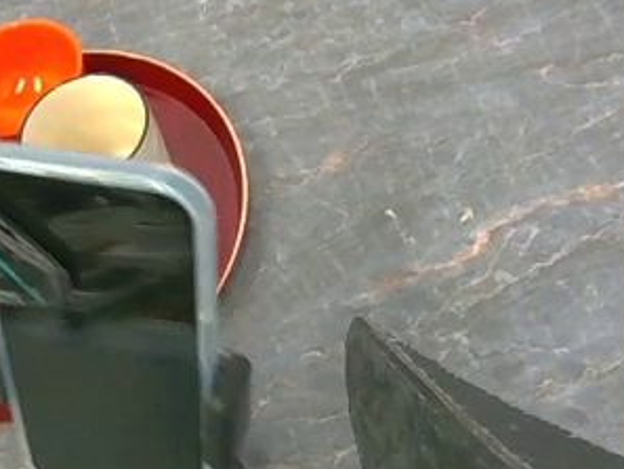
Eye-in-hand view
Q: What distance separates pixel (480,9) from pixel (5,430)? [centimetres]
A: Straight-line distance, pixel (480,9) to pixel (5,430): 44.9 cm.
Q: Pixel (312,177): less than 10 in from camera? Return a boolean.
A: False
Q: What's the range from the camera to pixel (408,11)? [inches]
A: Pixel (408,11) lies at roughly 25.1 in from the camera.
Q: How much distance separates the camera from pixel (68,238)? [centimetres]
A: The distance from the camera to pixel (68,238) is 22.8 cm.
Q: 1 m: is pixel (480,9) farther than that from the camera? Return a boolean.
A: False
